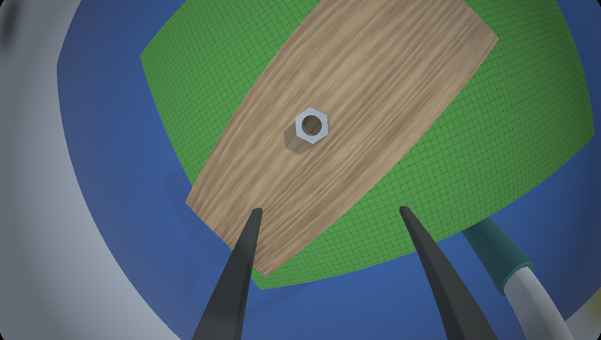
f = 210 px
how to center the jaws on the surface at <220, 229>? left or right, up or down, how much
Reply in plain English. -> Needs 16.7 cm to the left and 20.1 cm down to point at the surface at <220, 229>.
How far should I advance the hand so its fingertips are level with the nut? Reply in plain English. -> 15.8 cm ahead.
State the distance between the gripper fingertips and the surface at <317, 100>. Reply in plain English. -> Roughly 17.9 cm.
